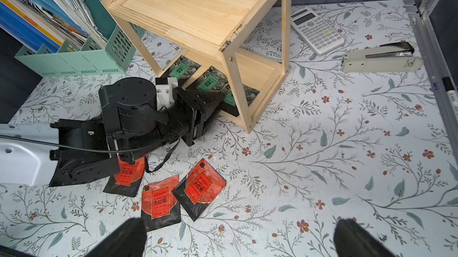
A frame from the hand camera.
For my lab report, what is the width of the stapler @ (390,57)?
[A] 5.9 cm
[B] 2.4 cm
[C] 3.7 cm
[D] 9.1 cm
[A] 5.9 cm

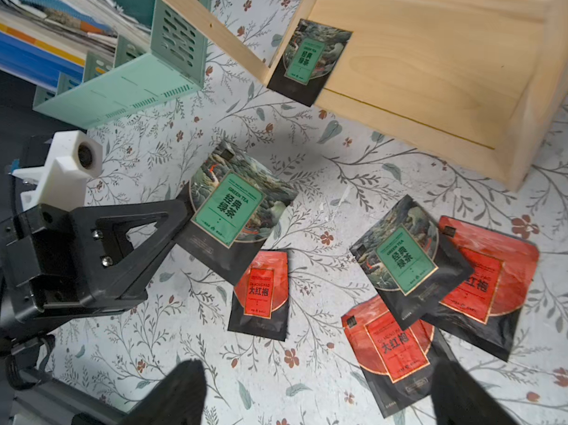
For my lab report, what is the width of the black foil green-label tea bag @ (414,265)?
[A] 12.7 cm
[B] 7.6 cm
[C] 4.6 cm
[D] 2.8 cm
[B] 7.6 cm

